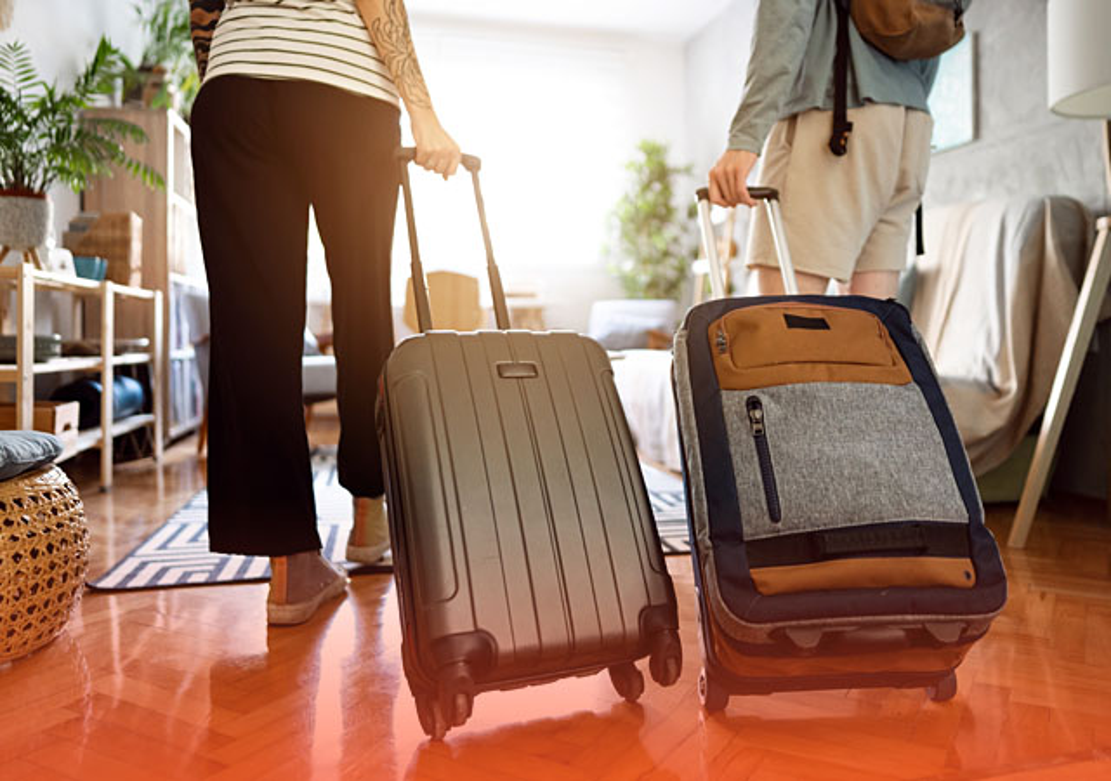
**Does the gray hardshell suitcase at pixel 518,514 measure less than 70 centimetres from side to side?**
yes

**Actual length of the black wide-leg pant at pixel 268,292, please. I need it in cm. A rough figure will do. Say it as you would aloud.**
eighty-seven centimetres

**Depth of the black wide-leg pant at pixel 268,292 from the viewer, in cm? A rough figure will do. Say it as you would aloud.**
two hundred twenty centimetres

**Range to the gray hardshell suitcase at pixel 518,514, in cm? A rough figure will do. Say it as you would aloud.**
one hundred eighty-seven centimetres

